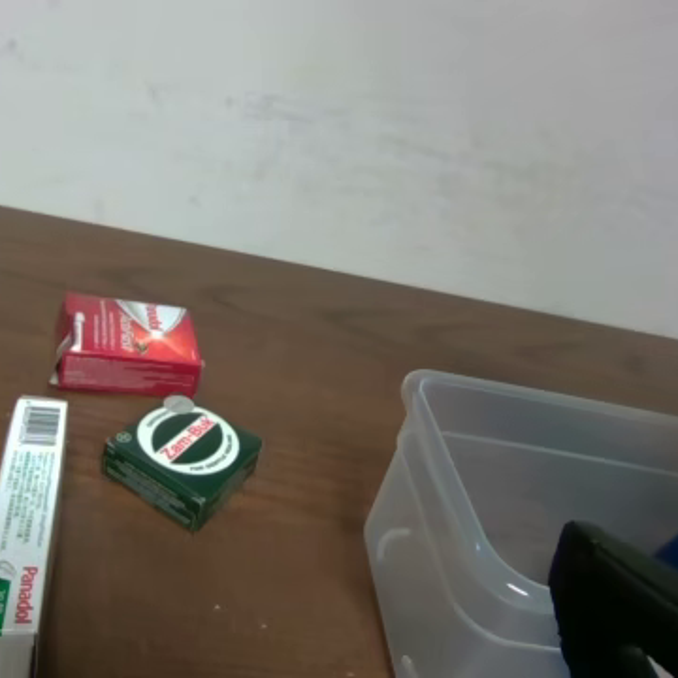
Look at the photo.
> What's the fingertip-to-target distance if the target is the red box seen at <127, 343> (inches)? Roughly is fine. Format: JSON
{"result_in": 12}
> What's the fingertip-to-target distance if the target is the white Panadol box seen at <17, 547> (inches)? Roughly is fine. Format: JSON
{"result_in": 6}
> What's the fingertip-to-target distance if the target is the green square box seen at <183, 458> (inches)? Roughly is fine. Format: JSON
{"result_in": 9}
